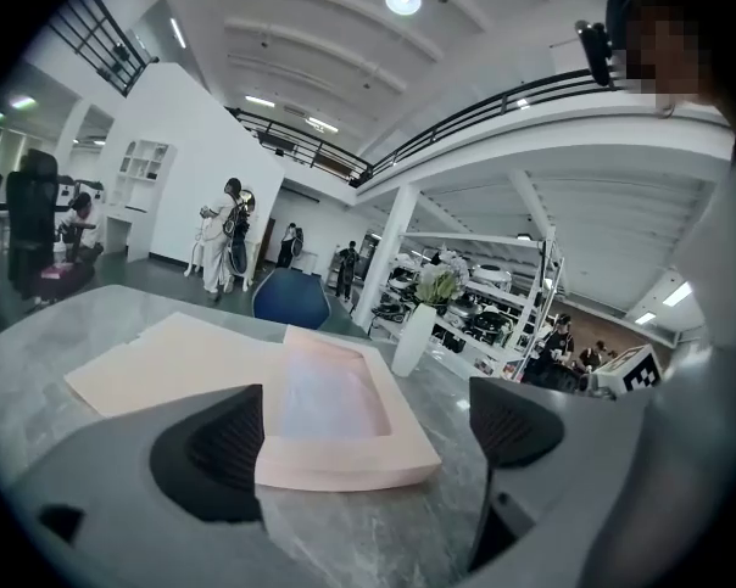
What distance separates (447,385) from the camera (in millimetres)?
521

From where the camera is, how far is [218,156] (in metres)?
2.026

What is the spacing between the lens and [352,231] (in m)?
5.435

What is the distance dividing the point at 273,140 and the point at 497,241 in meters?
5.265

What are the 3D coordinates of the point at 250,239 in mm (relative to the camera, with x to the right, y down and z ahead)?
(-1964, -925, 2709)

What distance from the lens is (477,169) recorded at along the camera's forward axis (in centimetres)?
159.7

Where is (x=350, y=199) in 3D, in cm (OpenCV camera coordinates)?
(-45.6, -247.9, 447.4)

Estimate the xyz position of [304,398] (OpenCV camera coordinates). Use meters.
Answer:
(-0.106, 0.174, 0.272)

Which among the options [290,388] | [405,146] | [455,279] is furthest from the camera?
[405,146]

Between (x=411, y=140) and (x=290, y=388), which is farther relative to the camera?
(x=411, y=140)

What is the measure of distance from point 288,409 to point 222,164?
3.641m

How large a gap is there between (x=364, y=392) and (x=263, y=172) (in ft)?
11.437

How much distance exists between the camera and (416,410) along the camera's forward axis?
359 millimetres

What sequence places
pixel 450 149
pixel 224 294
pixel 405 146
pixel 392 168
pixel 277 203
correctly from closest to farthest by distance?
1. pixel 450 149
2. pixel 224 294
3. pixel 392 168
4. pixel 405 146
5. pixel 277 203

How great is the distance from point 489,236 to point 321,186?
4075mm

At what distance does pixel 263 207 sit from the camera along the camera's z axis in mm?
2652

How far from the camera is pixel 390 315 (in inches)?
100.17

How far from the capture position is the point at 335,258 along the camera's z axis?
5.473m

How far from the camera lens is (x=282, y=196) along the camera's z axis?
434.1 cm

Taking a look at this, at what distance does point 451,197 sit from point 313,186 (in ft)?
10.282

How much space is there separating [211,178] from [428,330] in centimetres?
365.8

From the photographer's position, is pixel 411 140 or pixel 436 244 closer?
pixel 436 244

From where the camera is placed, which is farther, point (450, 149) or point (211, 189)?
point (211, 189)
